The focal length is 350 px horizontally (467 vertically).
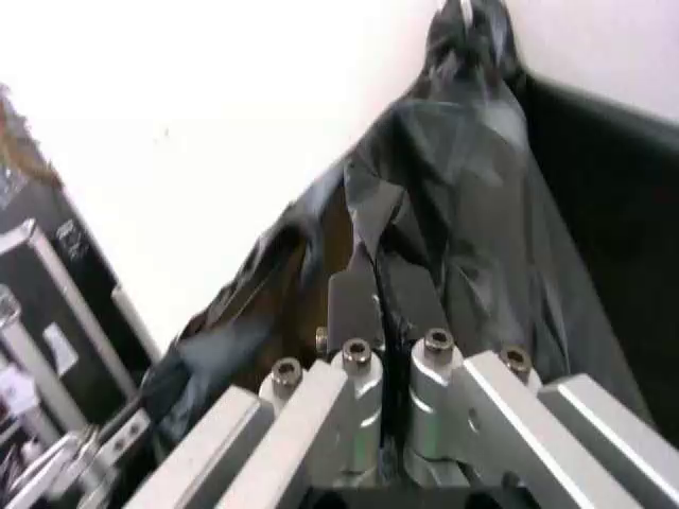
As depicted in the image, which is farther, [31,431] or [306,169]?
[31,431]

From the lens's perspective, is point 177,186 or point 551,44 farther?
point 177,186

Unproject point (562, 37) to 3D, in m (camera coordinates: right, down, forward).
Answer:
(0.197, -0.143, 0.297)

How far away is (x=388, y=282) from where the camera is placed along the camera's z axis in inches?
4.55

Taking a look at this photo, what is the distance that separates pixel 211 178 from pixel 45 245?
2.564 feet

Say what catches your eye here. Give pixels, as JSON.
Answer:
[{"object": "black film", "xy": [467, 179]}]

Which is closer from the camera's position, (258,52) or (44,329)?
(258,52)

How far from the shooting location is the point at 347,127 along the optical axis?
1.351ft

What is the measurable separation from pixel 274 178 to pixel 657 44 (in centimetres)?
40.3

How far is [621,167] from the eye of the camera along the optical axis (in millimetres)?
285

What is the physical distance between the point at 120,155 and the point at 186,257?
0.17m

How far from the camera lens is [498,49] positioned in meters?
0.29

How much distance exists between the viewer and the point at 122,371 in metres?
1.10

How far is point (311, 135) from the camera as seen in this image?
0.43m

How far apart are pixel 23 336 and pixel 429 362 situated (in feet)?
3.97

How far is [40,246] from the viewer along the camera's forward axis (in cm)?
96.4

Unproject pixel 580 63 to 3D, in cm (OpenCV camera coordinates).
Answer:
(21.3, -12.6, 29.8)

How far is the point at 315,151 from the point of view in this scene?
439 millimetres
